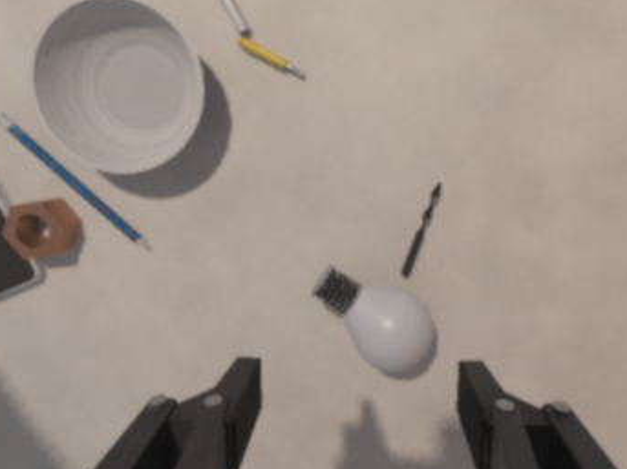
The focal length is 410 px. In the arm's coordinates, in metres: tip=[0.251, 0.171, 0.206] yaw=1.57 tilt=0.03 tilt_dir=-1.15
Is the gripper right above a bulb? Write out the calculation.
Bulb: pixel (379, 320)
Where the gripper would land: (367, 241)
Gap right in the image ~ 0.009 m
Gap up in the image ~ -0.035 m
Image right, in the arm's axes = (cos(yaw), sin(yaw)) = (cos(1.57), sin(1.57)) = (0.001, 1.000)
Image up, in the arm's axes = (-sin(yaw), cos(yaw)) = (-1.000, 0.001)
Move = gap right * image right + gap up * image up = 0.009 * (0.001, 1.000) + (-0.035) * (-1.000, 0.001) = (0.035, 0.009) m
Target = tip + move = (0.251, 0.171) + (0.035, 0.009) = (0.286, 0.180) m
Distance to move = sqrt(0.035**2 + 0.009**2) = 0.036 m
Lined up (within 0.02 m)? 0.036 >= 0.02, so no
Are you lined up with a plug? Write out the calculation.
Plug: pixel (267, 55)
Where the gripper would land: (367, 241)
Gap right in the image ~ -0.068 m
Gap up in the image ~ 0.130 m
Image right, in the arm's axes = (cos(yaw), sin(yaw)) = (cos(1.57), sin(1.57)) = (0.001, 1.000)
Image up, in the arm's axes = (-sin(yaw), cos(yaw)) = (-1.000, 0.001)
Move = gap right * image right + gap up * image up = -0.068 * (0.001, 1.000) + 0.130 * (-1.000, 0.001) = (-0.130, -0.068) m
Target = tip + move = (0.251, 0.171) + (-0.130, -0.068) = (0.121, 0.103) m
Distance to move = sqrt((-0.130)**2 + (-0.068)**2) = 0.147 m
Lined up (within 0.02 m)? 0.147 >= 0.02, so no
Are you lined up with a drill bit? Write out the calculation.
Drill bit: pixel (421, 232)
Where the gripper would land: (367, 241)
Gap right in the image ~ 0.039 m
Gap up in the image ~ 0.009 m
Image right, in the arm's axes = (cos(yaw), sin(yaw)) = (cos(1.57), sin(1.57)) = (0.001, 1.000)
Image up, in the arm's axes = (-sin(yaw), cos(yaw)) = (-1.000, 0.001)
Move = gap right * image right + gap up * image up = 0.039 * (0.001, 1.000) + 0.009 * (-1.000, 0.001) = (-0.009, 0.039) m
Target = tip + move = (0.251, 0.171) + (-0.009, 0.039) = (0.242, 0.210) m
Distance to move = sqrt((-0.009)**2 + 0.039**2) = 0.040 m
Lined up (within 0.02 m)? 0.040 >= 0.02, so no
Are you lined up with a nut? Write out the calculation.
Nut: pixel (30, 230)
Where the gripper would land: (367, 241)
Gap right in the image ~ -0.245 m
Gap up in the image ~ 0.006 m
Image right, in the arm's axes = (cos(yaw), sin(yaw)) = (cos(1.57), sin(1.57)) = (0.001, 1.000)
Image up, in the arm's axes = (-sin(yaw), cos(yaw)) = (-1.000, 0.001)
Move = gap right * image right + gap up * image up = -0.245 * (0.001, 1.000) + 0.006 * (-1.000, 0.001) = (-0.006, -0.245) m
Target = tip + move = (0.251, 0.171) + (-0.006, -0.245) = (0.245, -0.074) m
Distance to move = sqrt((-0.006)**2 + (-0.245)**2) = 0.245 m
Lined up (within 0.02 m)? 0.245 >= 0.02, so no
